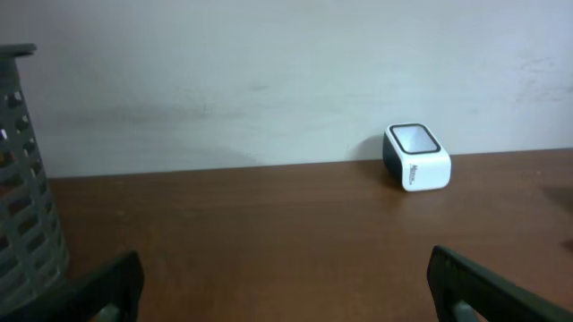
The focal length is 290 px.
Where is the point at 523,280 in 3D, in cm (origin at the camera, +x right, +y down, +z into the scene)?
(27.4, 13.8, 33.4)

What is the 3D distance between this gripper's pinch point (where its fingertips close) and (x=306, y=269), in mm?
293

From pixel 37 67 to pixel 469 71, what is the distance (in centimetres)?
84.0

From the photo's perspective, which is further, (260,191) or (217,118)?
(217,118)

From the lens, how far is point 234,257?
1.293ft

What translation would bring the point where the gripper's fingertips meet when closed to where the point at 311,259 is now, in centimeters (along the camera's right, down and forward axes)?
(3.2, 9.6, 28.8)

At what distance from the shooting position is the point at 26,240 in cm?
27.6

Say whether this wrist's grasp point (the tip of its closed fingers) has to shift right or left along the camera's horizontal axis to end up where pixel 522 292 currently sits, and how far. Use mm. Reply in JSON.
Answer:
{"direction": "right", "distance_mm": 55}

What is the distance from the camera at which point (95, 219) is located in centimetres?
49.0

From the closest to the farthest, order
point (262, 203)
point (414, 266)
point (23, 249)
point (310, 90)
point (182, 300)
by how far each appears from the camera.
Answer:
point (23, 249), point (182, 300), point (414, 266), point (262, 203), point (310, 90)

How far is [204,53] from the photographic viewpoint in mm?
547

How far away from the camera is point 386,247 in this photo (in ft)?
1.296

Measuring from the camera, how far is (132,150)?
625 mm

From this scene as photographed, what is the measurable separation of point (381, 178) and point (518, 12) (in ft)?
1.276

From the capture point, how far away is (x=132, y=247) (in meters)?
0.421

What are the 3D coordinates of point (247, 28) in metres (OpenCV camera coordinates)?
(-0.073, -0.244, 0.529)

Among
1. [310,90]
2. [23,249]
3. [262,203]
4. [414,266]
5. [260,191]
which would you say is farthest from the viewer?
[310,90]

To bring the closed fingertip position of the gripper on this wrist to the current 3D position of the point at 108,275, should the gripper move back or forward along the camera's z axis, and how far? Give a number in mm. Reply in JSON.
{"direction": "back", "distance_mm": 19}

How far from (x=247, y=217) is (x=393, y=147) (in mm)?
290

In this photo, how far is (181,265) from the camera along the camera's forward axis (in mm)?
385

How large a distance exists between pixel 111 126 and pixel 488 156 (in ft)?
2.657

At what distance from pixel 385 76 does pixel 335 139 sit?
159 millimetres

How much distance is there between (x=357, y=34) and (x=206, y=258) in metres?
0.461

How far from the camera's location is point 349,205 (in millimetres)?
490

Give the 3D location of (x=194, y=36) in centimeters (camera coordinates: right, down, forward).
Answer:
(-17.1, -23.1, 53.4)

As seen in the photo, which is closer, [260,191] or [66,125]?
[260,191]

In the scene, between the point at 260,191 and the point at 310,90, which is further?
the point at 310,90
